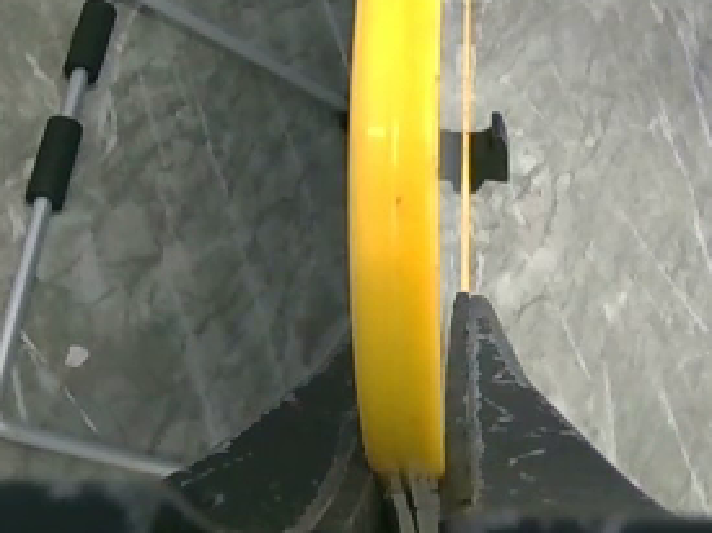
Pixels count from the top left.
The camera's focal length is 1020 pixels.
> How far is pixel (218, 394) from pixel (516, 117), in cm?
about 21.3 centimeters
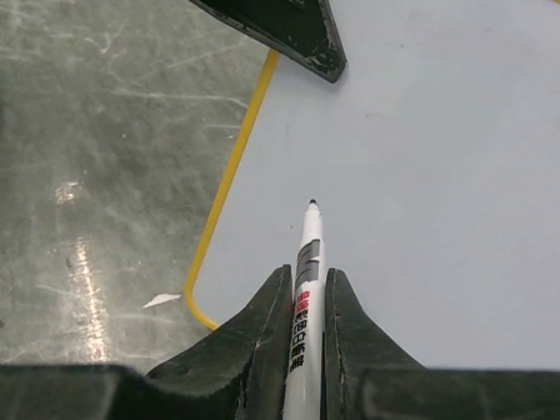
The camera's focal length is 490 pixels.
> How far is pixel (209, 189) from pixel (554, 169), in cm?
about 26.9 centimeters
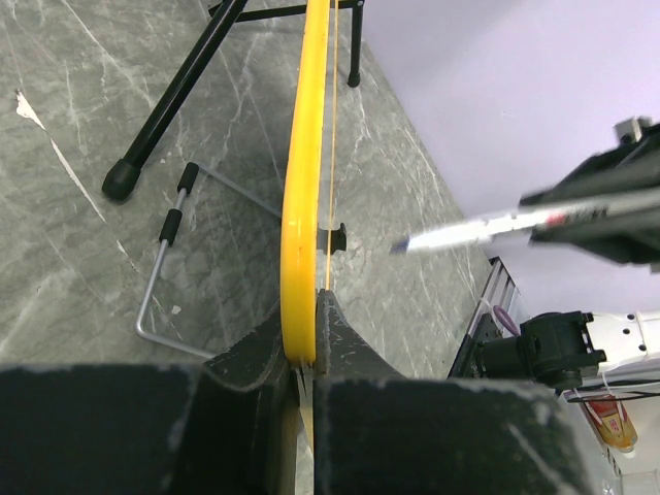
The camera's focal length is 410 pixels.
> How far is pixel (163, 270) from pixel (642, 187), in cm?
about 27.8 centimeters
